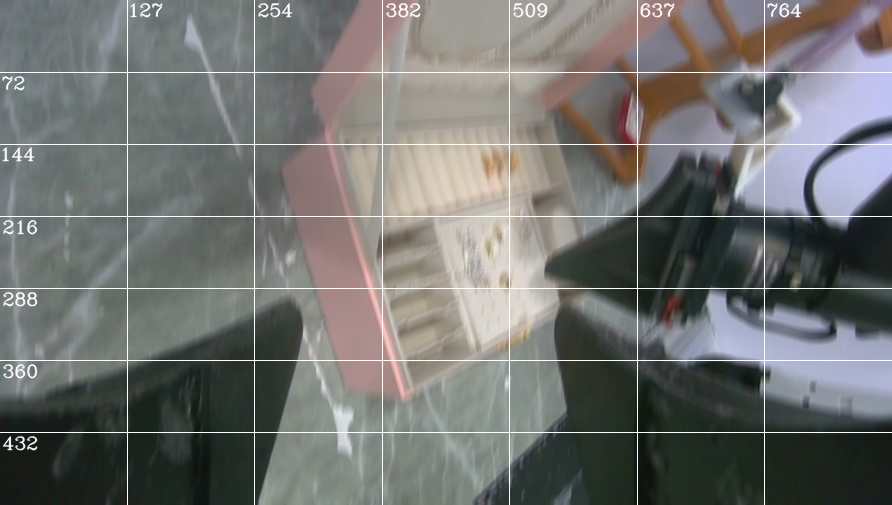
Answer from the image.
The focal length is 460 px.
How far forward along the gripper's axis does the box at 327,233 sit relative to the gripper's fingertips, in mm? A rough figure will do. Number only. 119
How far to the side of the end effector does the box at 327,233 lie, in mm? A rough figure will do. left 72
